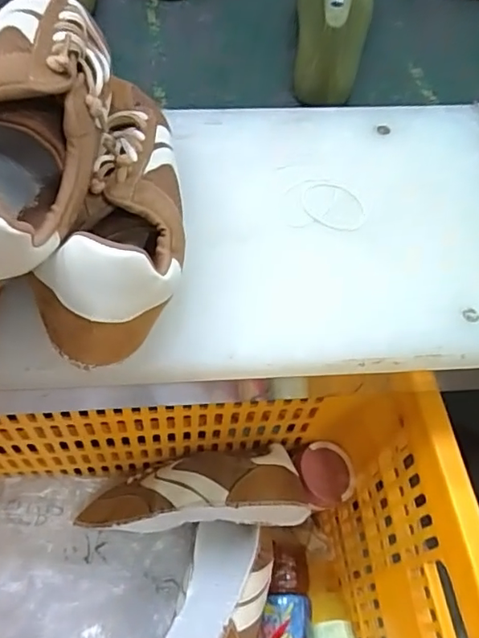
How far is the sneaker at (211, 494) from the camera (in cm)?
58.2
